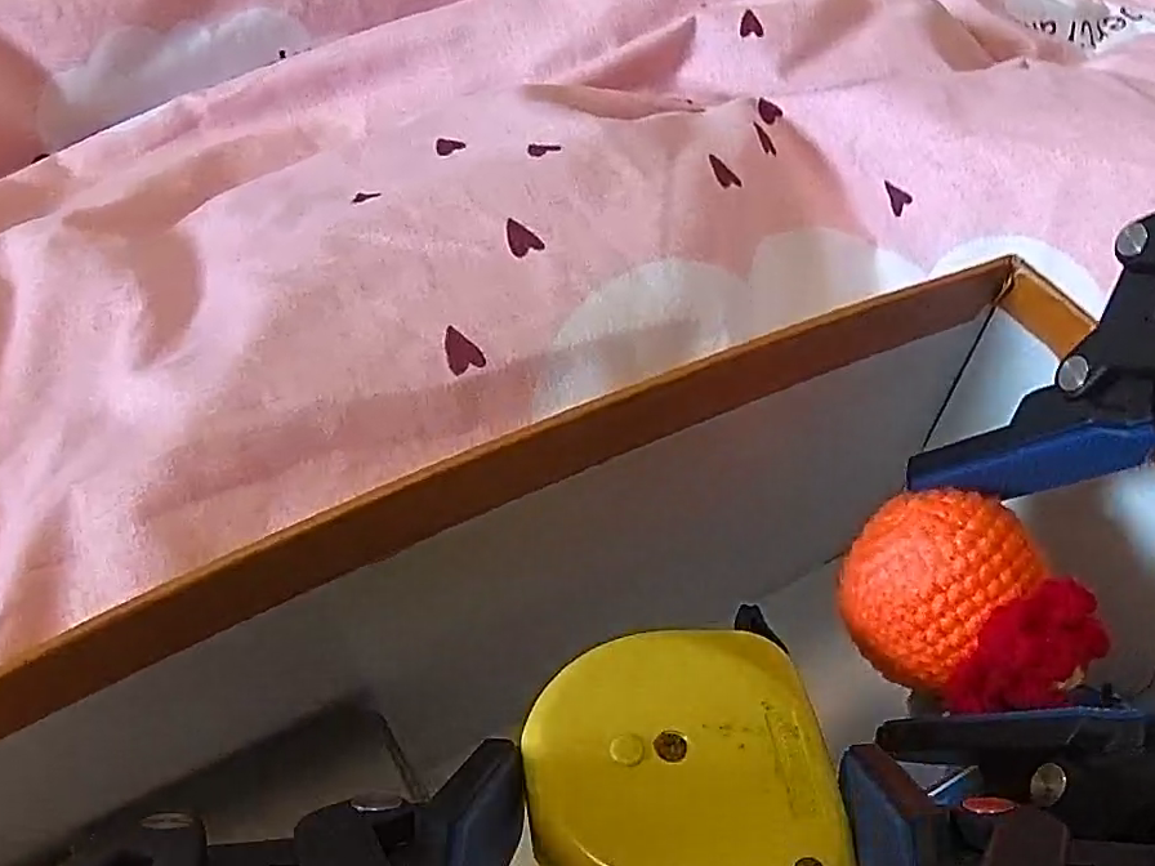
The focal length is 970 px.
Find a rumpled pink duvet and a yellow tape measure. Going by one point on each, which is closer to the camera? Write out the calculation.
Rumpled pink duvet: at (299, 124), depth ≈ 35.7 cm
Yellow tape measure: at (687, 780), depth ≈ 14.0 cm
Depths: 14.0 < 35.7
Closer to the camera: yellow tape measure
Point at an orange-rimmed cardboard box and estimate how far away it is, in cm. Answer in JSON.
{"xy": [299, 536], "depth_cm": 13.8}
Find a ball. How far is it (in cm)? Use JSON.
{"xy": [931, 588], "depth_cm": 16.9}
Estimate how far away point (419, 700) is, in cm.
19.7
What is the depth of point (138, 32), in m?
0.350
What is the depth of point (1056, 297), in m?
0.196
